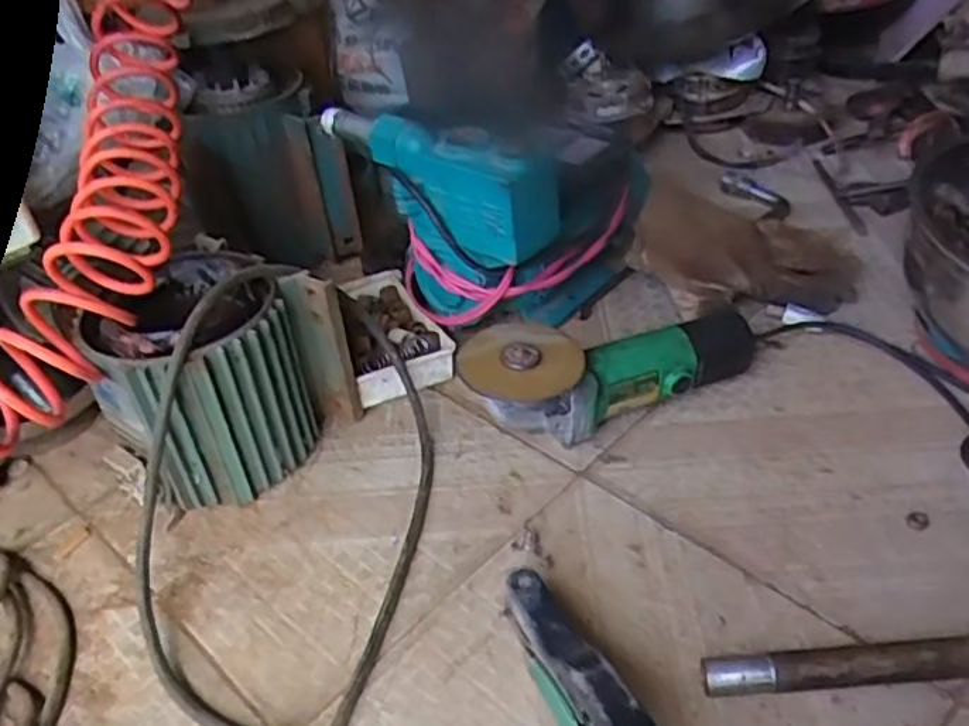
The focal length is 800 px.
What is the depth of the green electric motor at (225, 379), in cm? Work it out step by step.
Opposite edges: (115, 430), (335, 291)
Actual size ≈ 22.0 cm
Apparent size = sqrt((335 - 115)^2 + (430 - 291)^2) = 260 px
Distance = focal length * actual size / apparent size = 800 * 22.0 / 260 = 67.7 cm
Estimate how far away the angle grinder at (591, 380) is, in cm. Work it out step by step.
Opposite edges: (456, 372), (755, 352)
Actual size ≈ 25.4 cm
Apparent size = sqrt((755 - 456)^2 + (372 - 352)^2) = 300 px
Distance = focal length * actual size / apparent size = 800 * 25.4 / 300 = 67.7 cm
